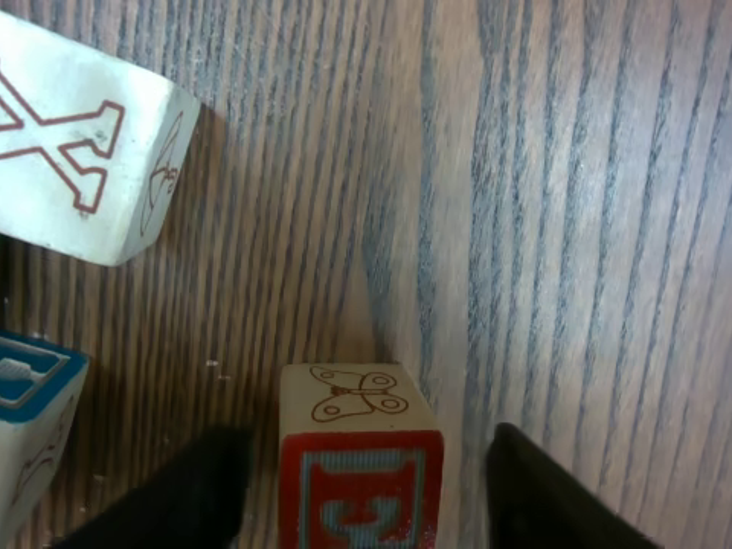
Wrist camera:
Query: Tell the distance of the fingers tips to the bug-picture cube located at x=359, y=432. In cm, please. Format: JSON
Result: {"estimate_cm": 1.1}
